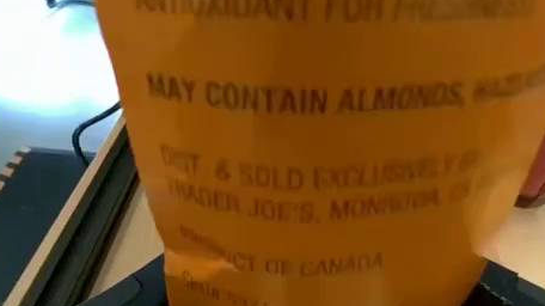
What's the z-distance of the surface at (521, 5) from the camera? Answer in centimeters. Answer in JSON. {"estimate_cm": 4.5}
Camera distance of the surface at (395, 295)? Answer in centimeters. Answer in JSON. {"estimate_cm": 6.0}
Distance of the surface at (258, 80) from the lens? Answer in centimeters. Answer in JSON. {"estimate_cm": 4.6}
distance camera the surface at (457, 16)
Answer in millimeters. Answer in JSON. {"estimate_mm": 44}
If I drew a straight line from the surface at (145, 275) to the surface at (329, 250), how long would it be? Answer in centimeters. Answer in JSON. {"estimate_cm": 3.8}
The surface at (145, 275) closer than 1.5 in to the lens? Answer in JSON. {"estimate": false}
